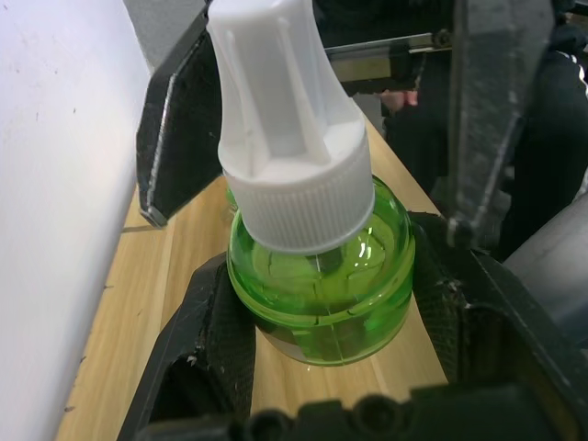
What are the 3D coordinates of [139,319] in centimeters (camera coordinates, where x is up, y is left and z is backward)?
(-7.1, 11.1, -25.6)

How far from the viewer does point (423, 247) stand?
0.074 metres

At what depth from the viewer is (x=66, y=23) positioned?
0.350 meters

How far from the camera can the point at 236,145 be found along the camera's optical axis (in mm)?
60

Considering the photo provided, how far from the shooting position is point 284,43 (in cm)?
5.2

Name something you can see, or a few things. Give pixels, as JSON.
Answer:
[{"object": "green bottle", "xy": [321, 277]}]

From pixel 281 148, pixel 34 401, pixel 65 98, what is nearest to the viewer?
pixel 281 148

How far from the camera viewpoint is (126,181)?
0.435 metres

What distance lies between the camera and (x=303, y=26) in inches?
2.08

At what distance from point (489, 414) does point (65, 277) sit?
13.07 inches

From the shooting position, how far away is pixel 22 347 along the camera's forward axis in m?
0.238

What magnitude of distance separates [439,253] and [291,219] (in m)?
0.031

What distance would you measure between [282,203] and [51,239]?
0.301m

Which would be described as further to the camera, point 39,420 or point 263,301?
point 39,420

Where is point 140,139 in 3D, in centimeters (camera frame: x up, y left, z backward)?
(1.6, 3.0, -6.9)

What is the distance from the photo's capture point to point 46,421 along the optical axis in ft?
0.806

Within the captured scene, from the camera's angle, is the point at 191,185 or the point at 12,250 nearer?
the point at 191,185
